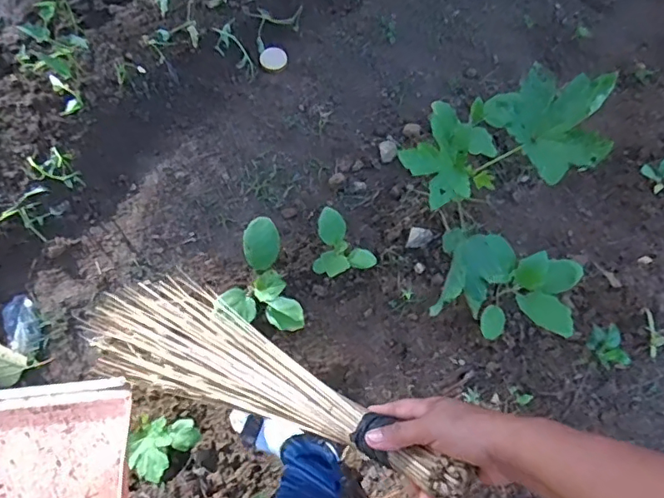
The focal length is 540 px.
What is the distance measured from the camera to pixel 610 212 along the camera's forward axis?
1.294 m

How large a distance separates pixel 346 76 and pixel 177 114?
0.465 meters

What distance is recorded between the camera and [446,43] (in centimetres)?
151.4

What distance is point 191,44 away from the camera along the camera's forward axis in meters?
1.363

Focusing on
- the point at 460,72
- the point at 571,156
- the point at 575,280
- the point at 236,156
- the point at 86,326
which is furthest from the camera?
the point at 460,72

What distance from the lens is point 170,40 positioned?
4.409 ft

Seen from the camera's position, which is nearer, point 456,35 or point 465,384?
point 465,384

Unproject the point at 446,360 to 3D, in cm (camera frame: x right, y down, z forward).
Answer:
(24.7, 24.0, 118.5)

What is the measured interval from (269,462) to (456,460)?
755 millimetres

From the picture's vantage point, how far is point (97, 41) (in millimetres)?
1358

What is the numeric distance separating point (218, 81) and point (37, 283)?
0.669 m

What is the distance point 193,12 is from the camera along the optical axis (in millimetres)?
1389

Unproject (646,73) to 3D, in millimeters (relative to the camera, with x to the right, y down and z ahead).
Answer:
(827, -462, 1476)

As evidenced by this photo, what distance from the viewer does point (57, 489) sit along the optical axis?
2.590ft

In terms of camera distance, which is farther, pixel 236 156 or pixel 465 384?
pixel 236 156

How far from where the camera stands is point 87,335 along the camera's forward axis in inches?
47.03

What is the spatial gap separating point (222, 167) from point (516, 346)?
2.596ft

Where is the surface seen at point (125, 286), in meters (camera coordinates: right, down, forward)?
(-0.482, 0.086, 1.237)

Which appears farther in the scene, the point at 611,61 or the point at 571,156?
the point at 611,61

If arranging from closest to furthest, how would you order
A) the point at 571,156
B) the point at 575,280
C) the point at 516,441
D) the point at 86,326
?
the point at 516,441
the point at 571,156
the point at 575,280
the point at 86,326

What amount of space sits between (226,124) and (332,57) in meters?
0.353

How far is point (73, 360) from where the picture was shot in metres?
1.181

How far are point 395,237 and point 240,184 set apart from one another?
398mm
